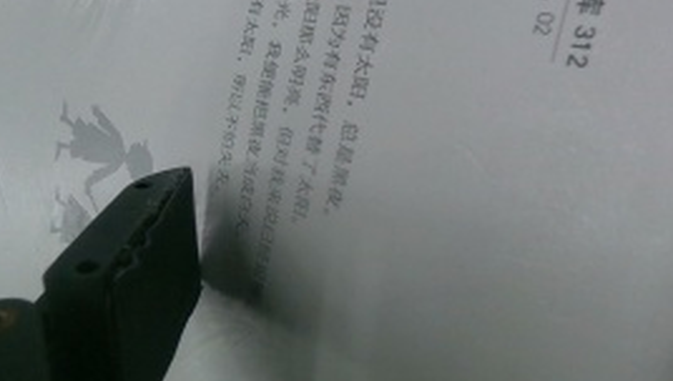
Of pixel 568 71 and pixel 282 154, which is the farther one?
pixel 282 154

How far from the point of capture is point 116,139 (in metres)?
0.110

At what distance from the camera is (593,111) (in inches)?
2.51

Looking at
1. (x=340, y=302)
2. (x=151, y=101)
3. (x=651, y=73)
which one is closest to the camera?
(x=651, y=73)

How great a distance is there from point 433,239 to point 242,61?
45 millimetres

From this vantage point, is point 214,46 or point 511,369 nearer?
point 511,369

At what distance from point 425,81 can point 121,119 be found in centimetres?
6.6

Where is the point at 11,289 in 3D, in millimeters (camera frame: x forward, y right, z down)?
(141, -86, 26)

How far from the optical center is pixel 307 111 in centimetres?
8.5

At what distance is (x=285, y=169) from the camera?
0.087 meters

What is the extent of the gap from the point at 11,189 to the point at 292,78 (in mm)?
93

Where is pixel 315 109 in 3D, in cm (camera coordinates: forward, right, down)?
(8.4, -0.3, -1.3)

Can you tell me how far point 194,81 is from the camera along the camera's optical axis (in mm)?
98

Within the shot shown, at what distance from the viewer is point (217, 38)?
0.313 ft

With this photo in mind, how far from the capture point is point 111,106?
0.112 m

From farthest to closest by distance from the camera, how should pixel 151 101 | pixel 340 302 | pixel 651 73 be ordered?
pixel 151 101, pixel 340 302, pixel 651 73

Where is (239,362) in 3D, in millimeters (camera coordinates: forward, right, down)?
(91, -16, 28)

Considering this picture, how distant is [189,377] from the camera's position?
96 mm

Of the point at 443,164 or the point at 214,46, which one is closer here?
the point at 443,164

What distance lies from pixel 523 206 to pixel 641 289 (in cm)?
1.5

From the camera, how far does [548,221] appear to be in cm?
6.6

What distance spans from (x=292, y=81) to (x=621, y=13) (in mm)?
46
